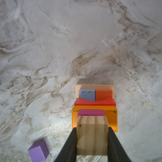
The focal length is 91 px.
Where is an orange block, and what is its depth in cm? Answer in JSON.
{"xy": [112, 116], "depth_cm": 11.2}
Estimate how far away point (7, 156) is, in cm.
20.3
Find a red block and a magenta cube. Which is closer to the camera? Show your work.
Red block: pixel (95, 103), depth: about 12.8 cm
Magenta cube: pixel (91, 112), depth: about 10.6 cm
Depths: 10.6 < 12.8
Answer: magenta cube
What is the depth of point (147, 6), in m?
0.17
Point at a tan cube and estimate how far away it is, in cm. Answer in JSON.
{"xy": [92, 139], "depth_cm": 8.1}
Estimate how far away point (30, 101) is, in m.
0.19
